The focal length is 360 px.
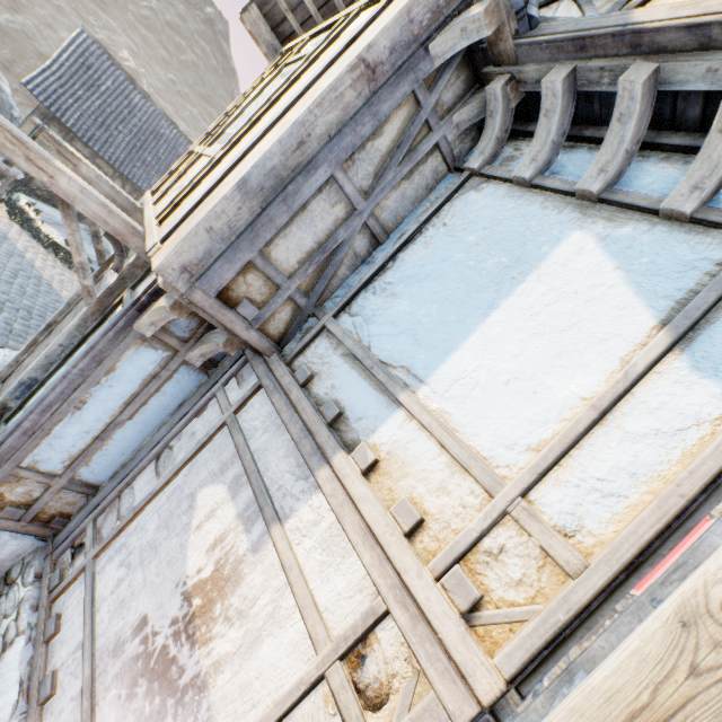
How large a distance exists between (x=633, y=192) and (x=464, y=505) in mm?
2107

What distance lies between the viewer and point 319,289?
3162 millimetres

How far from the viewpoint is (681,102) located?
6.78 feet

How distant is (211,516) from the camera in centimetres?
274

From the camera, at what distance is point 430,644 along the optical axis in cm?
160

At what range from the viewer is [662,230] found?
2.01 metres

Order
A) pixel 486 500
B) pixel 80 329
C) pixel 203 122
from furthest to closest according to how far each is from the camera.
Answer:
pixel 203 122 > pixel 80 329 > pixel 486 500

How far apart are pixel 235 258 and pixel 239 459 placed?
1563mm

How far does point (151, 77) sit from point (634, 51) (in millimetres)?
87008

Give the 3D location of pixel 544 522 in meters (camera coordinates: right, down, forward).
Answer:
(0.82, 0.72, 1.62)

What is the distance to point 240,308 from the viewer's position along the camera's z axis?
2.90m

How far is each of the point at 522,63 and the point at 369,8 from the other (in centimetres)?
159

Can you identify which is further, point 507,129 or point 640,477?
point 507,129

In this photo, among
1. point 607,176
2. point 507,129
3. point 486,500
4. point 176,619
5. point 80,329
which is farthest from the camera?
point 80,329

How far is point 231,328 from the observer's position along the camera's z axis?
2.95 m

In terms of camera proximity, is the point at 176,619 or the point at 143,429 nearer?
the point at 176,619

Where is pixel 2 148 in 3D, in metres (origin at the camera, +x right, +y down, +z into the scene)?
(-2.77, -1.65, 2.79)

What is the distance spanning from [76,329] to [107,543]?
207 centimetres

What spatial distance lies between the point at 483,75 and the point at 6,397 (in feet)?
17.4

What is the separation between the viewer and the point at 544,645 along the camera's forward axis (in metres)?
1.43

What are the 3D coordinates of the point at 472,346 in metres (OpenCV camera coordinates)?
(0.70, -0.09, 2.28)

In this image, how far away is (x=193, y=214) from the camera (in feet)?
9.20

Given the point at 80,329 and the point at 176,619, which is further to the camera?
the point at 80,329
